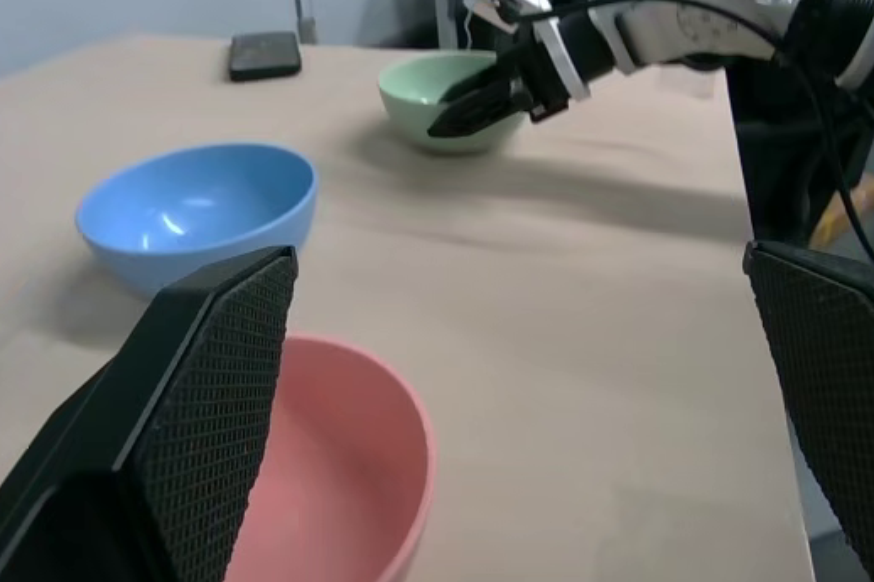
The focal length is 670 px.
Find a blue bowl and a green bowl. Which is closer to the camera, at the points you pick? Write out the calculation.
Blue bowl: at (188, 210), depth ≈ 41.6 cm
Green bowl: at (414, 83), depth ≈ 61.3 cm
Depths: 41.6 < 61.3
Closer: blue bowl
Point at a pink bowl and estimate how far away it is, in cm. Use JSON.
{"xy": [334, 522], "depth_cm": 24.5}
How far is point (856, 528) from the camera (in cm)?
7.5
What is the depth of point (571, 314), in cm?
35.6
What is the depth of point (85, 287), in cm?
39.0
